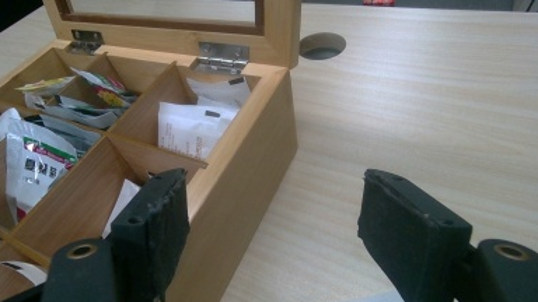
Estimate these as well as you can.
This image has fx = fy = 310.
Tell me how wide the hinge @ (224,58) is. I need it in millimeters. around 17 mm
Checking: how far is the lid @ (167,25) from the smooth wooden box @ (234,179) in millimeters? around 127 mm
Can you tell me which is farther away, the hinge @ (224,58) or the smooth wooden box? the hinge
